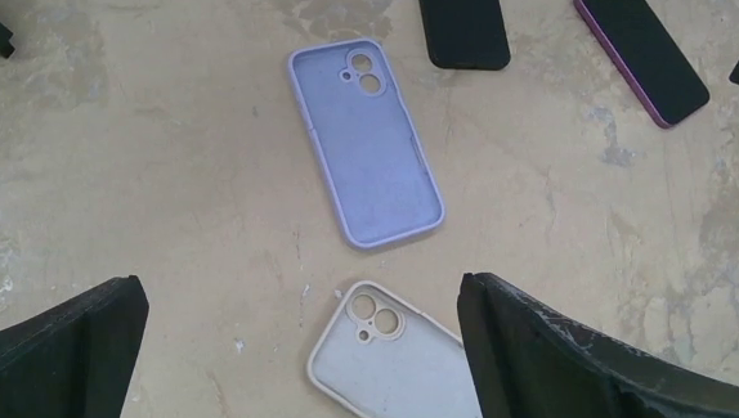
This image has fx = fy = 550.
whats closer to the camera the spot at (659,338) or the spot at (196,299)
the spot at (196,299)

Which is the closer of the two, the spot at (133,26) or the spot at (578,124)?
the spot at (133,26)

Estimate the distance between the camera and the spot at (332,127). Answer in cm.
39.0 centimeters

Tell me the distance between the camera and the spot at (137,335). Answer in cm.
14.0 centimeters

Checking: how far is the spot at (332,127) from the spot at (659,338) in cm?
29.5 centimeters

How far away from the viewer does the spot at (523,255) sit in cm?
41.5 centimeters

